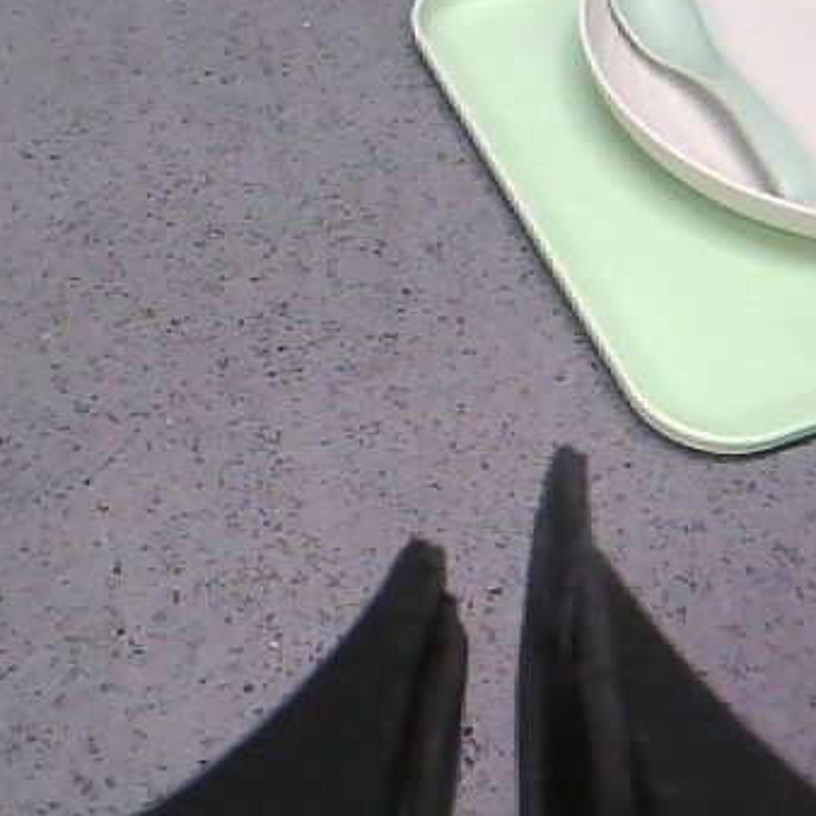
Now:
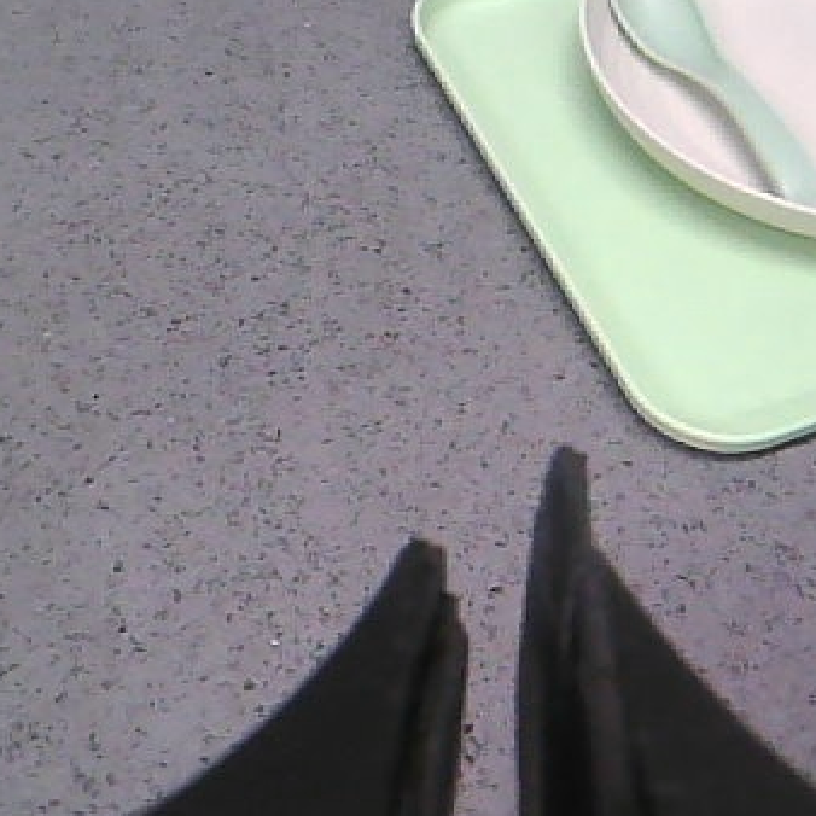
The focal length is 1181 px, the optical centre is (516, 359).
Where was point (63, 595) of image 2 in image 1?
[62, 596]
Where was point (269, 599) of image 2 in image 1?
[268, 601]
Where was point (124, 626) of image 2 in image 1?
[122, 628]
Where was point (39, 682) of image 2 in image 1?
[38, 684]
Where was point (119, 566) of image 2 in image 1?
[118, 567]
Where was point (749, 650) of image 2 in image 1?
[750, 652]
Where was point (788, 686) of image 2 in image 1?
[789, 688]
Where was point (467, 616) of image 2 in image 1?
[467, 618]
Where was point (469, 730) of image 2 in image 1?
[469, 732]
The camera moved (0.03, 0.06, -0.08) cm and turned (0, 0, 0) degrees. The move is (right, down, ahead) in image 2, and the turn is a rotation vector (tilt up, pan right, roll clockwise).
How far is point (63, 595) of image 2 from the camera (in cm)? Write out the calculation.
In image 1: (62, 596)
Lens distortion: small
With the camera's turn undone = (62, 596) rotated by (0, 0, 0) degrees = (62, 596)
Shift in x = 62 - 63 = -1 px, too small to triangulate
Depth by eye ≈ 33.6 cm
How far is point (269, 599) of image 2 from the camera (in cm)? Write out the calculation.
In image 1: (268, 601)
Lens distortion: small
With the camera's turn undone = (268, 601) rotated by (0, 0, 0) degrees = (268, 601)
Shift in y = 601 - 599 = 2 px, too small to triangulate
Depth by eye ≈ 33.8 cm
